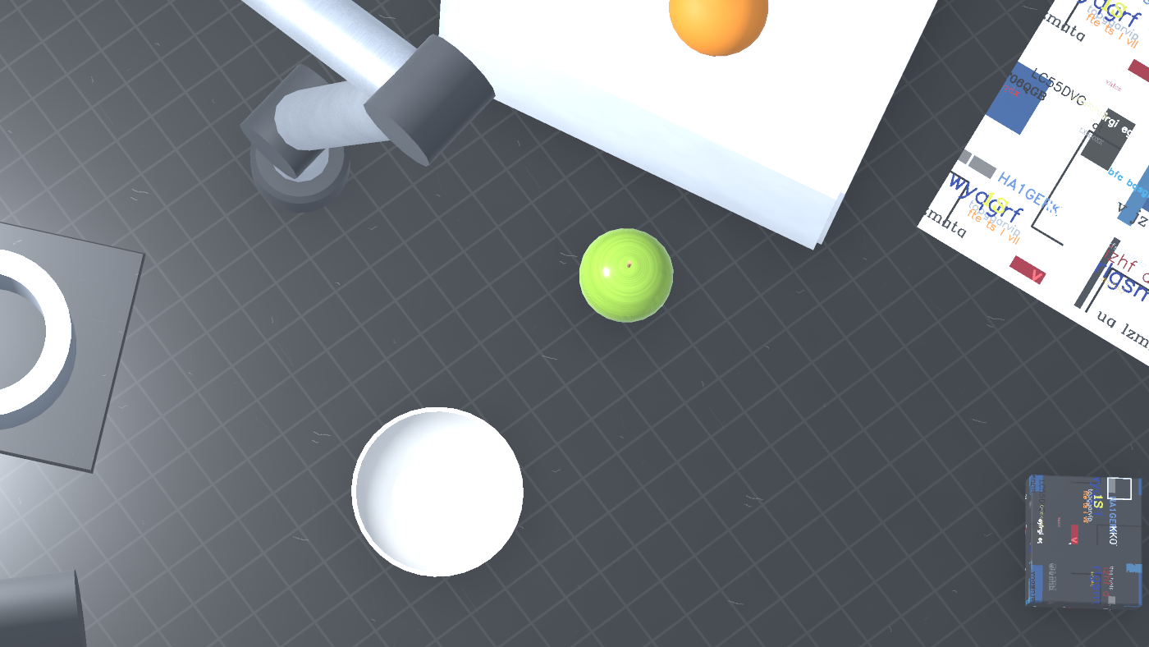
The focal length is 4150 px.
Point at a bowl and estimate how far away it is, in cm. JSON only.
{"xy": [437, 492], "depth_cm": 286.7}
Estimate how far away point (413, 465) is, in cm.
287.0
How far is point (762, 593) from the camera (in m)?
2.867
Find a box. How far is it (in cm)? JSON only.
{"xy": [1083, 542], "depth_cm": 285.6}
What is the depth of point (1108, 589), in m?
2.850
